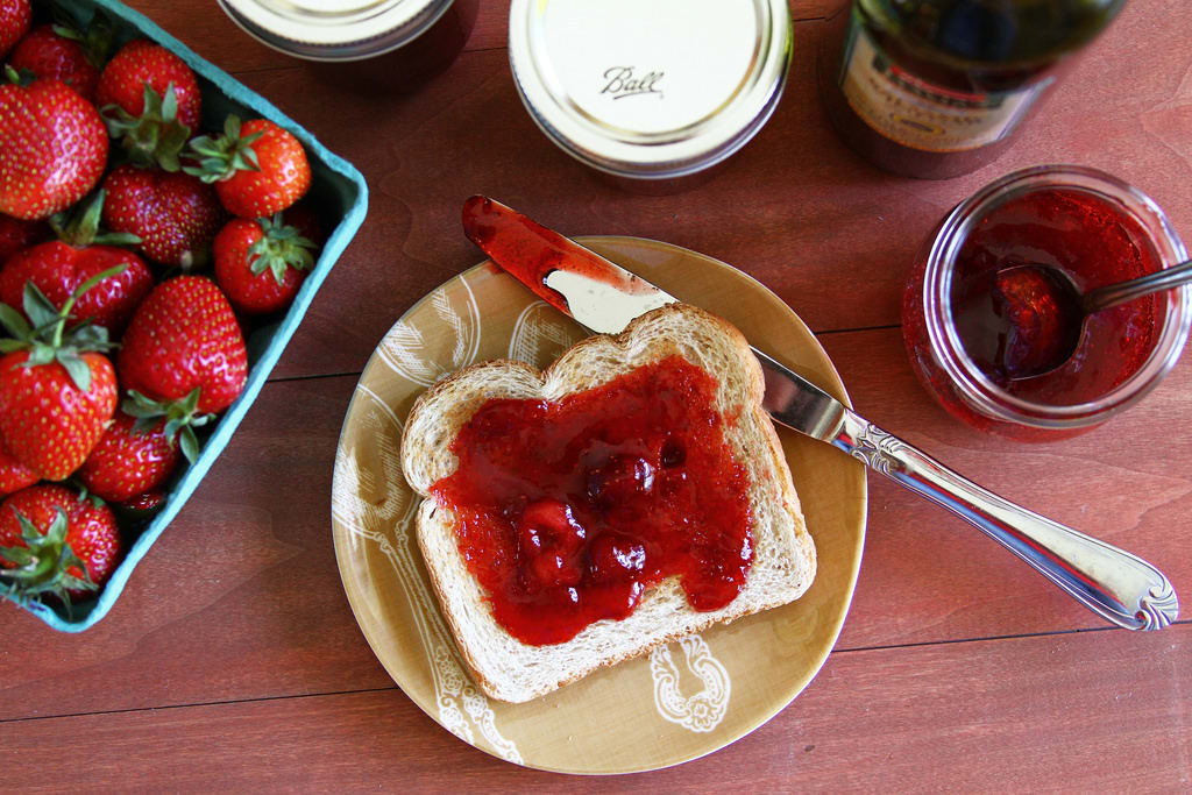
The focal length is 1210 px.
The ripe red strawberry at (185, 346): how wide? Roughly is fine. Write numbers in words.
Answer:
four centimetres
The jam smear on bread: how wide? Roughly is fine. Write numbers in words.
Answer:
nine centimetres
The white bread slice at (659, 601): how wide? Roughly is fine. Write numbers in words.
Answer:
eleven centimetres
The tan decorative plate: how wide? Roughly is fine. Write numbers in words.
Answer:
sixteen centimetres
